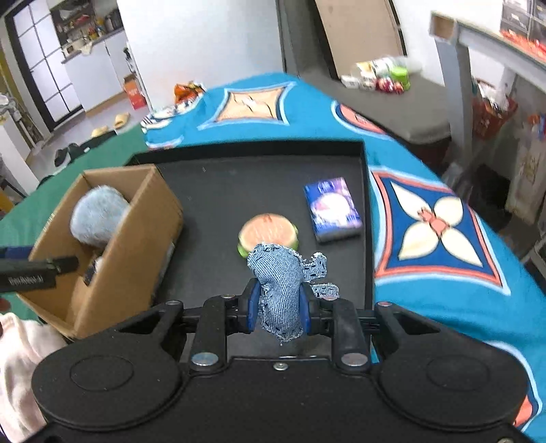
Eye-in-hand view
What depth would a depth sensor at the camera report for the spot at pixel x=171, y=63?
about 116.9 centimetres
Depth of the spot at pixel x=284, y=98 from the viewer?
about 49.4 centimetres
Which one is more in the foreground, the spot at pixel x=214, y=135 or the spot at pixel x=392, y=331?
the spot at pixel x=392, y=331
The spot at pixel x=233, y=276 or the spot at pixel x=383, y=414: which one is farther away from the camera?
the spot at pixel x=233, y=276
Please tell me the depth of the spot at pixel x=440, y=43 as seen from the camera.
about 22.8 centimetres
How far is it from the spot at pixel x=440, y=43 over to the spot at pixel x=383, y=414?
about 39.5 centimetres
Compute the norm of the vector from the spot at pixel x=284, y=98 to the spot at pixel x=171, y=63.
about 114.8 centimetres
